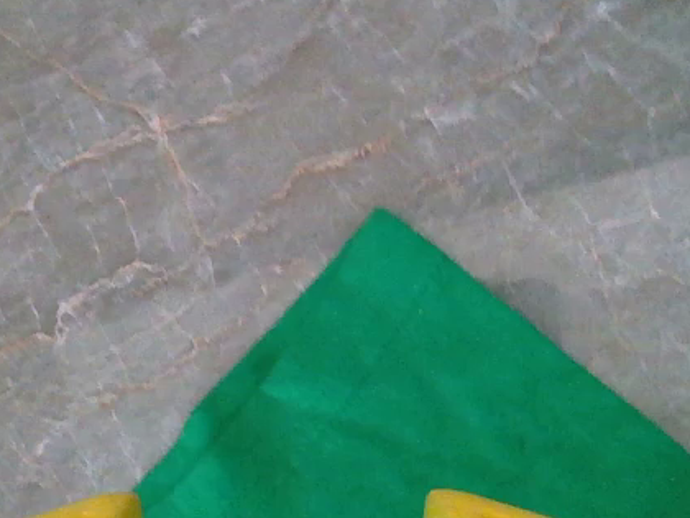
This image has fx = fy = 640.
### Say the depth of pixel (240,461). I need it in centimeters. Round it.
17 cm.

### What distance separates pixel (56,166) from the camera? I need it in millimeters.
194 mm.

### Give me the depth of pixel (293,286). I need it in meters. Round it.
0.17 m.

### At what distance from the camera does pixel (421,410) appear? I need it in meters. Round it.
0.16 m.

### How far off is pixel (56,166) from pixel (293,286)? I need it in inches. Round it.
3 in.

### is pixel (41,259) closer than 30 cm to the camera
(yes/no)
Yes.

